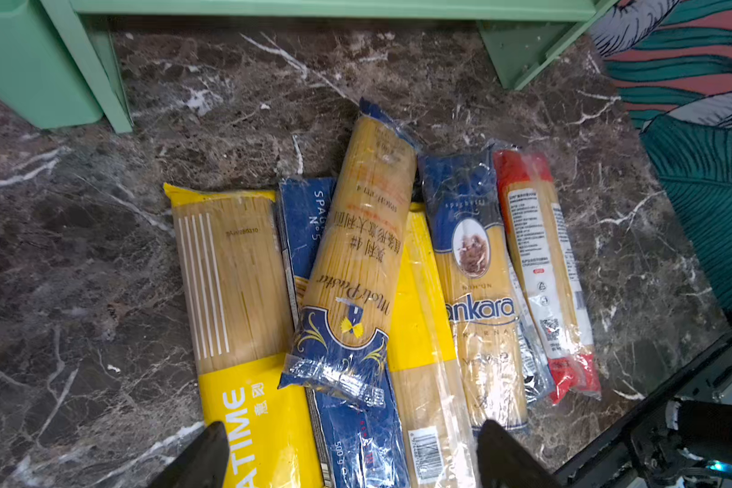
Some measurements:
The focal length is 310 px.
Relative to the end effector, the red-ended pasta packet near [539, 244] falls on the right.
For the TCP to aim directly at the blue packet near [361, 448], the required in-plane correction is one centimetre right and fourteen centimetres down.
Measured along the approach axis, the fingertips are short of the blue packet near [361, 448] by nine centimetres.
In the gripper's forward direction, the gap from the tips to the red-ended pasta packet near [539, 244] measures twenty-seven centimetres.
